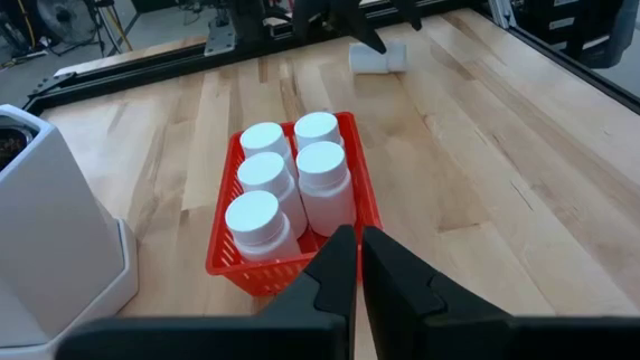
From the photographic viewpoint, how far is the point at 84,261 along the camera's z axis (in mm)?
251

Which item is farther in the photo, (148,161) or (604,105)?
(148,161)

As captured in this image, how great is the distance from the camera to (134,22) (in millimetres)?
3516

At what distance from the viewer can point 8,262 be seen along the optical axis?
0.660 feet

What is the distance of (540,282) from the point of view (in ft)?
0.787

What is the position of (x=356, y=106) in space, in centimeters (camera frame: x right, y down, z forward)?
(4.4, -8.8, 43.6)

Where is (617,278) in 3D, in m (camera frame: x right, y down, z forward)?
(0.194, 0.065, 0.232)

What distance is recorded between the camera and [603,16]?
0.635 m

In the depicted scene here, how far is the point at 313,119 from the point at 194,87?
0.326 metres

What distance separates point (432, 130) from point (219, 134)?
249 millimetres

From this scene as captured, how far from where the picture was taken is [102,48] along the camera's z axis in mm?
3202

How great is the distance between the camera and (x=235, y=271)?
0.750 feet

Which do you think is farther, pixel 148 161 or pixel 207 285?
pixel 148 161

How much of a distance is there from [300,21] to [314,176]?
23.6 cm

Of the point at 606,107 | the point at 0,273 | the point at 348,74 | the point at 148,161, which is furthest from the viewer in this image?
the point at 348,74

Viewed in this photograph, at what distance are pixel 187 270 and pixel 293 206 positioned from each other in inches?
4.32

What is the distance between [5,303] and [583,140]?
0.456 meters

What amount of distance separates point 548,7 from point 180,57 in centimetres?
63.7

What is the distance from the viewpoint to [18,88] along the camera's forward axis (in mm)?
2972

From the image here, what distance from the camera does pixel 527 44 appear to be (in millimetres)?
474

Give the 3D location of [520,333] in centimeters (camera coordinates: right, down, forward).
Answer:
(1.9, 1.5, 3.4)

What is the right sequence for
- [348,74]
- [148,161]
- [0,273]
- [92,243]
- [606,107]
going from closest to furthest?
[0,273] → [92,243] → [606,107] → [148,161] → [348,74]

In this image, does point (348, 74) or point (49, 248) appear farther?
point (348, 74)
